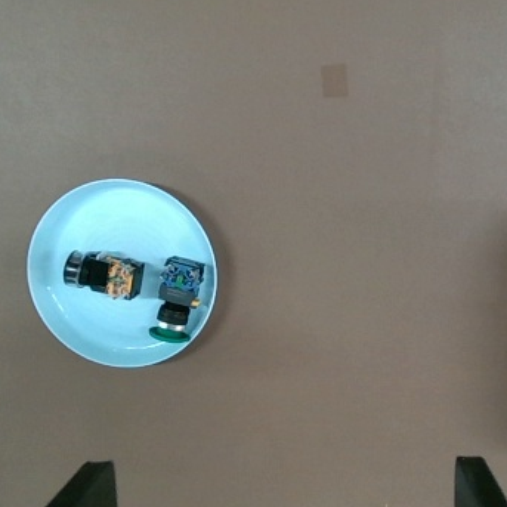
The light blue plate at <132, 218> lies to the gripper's left.
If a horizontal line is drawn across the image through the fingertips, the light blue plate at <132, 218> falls above it.
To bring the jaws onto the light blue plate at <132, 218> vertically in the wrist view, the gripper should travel 62mm up.
